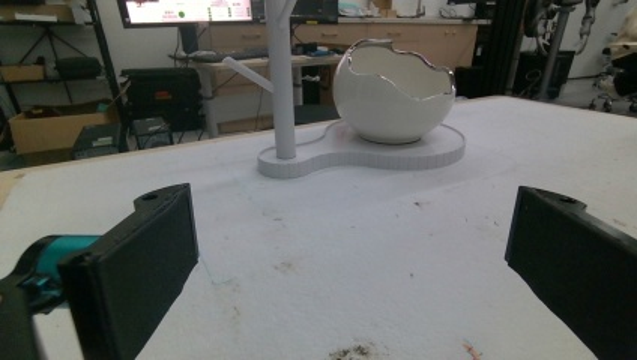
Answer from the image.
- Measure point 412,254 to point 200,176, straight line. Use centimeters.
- Roughly 22.0cm
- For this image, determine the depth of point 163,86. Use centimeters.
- Roughly 244.3cm
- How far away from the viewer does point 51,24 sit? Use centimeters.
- Roughly 225.2cm
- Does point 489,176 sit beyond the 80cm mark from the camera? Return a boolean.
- False
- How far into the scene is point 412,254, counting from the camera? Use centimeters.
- Roughly 21.2cm
